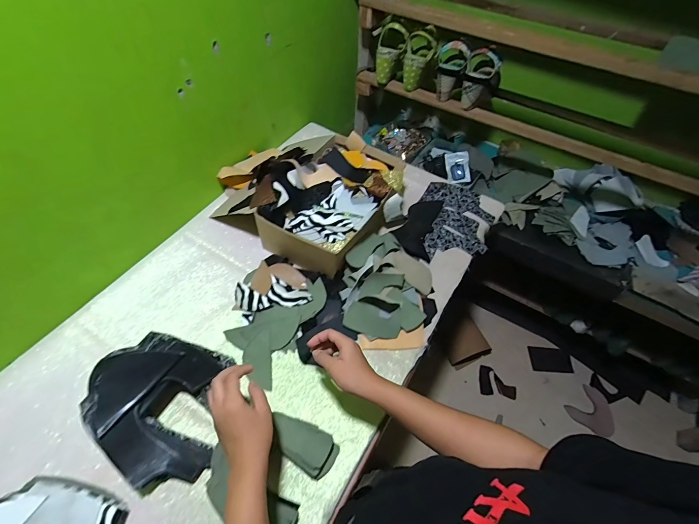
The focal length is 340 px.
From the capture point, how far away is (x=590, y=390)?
1314 mm

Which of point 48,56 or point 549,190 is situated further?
point 549,190

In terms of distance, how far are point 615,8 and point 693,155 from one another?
15.36 inches

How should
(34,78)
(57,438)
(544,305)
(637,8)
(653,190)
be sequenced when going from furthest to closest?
(544,305) → (653,190) → (637,8) → (57,438) → (34,78)

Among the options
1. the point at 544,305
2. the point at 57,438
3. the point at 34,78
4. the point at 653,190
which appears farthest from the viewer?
the point at 544,305

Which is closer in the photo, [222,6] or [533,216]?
[222,6]

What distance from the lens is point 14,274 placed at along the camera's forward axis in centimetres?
55.6

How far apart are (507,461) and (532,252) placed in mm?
727

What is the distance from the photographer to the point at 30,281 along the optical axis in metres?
0.582

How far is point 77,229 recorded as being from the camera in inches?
24.13

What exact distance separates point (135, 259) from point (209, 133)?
12.41 inches

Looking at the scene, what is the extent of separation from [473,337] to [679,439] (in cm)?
75.2

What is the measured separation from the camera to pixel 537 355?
140.4 centimetres

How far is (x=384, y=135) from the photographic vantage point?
1.113 metres

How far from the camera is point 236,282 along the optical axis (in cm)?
70.3

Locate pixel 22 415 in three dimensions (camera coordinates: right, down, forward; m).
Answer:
(-0.536, 0.252, 0.550)

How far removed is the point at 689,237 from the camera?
92.4 cm

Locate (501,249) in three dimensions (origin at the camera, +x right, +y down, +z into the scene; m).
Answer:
(0.476, -0.039, 1.054)

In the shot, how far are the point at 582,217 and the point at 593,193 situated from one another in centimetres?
10.1

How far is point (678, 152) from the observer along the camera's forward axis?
787mm

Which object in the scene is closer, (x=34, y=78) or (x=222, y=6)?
(x=34, y=78)

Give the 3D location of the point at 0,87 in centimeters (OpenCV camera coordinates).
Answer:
(-46.4, -23.3, 44.6)

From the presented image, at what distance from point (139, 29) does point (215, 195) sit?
0.354 m
